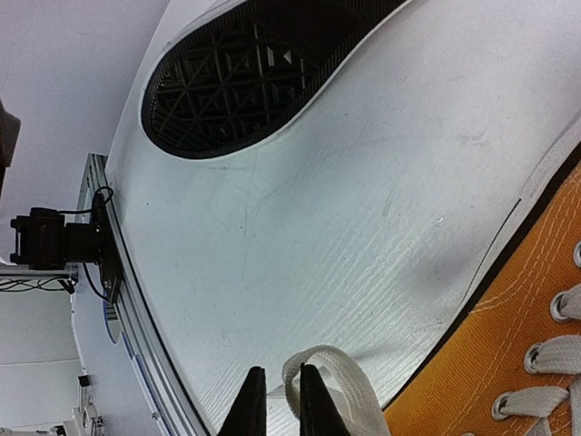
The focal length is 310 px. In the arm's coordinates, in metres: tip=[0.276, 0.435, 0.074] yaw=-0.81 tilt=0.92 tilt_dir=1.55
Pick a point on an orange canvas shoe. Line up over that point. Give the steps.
Orange canvas shoe: at (499, 376)
Where the gripper would land: (385, 332)
Gap right in the image ≈ 0.062 m
Gap up in the image ≈ 0.000 m
Image right, in the arm's axes = (cos(yaw), sin(yaw)) = (cos(-0.81), sin(-0.81)) = (0.689, -0.724)
Image up, in the arm's axes = (-sin(yaw), cos(yaw)) = (0.724, 0.689)
Move = gap right · image right + gap up · image up = 0.062 · (0.689, -0.724) + 0.000 · (0.724, 0.689) = (0.043, -0.045) m
Target = tip + move = (0.276, 0.435) + (0.043, -0.045) = (0.319, 0.390) m
Distance to move = √(0.043² + (-0.045)²) = 0.062 m
Lined up before the move (within 0.02 m)? 0.062 ≥ 0.02, so no
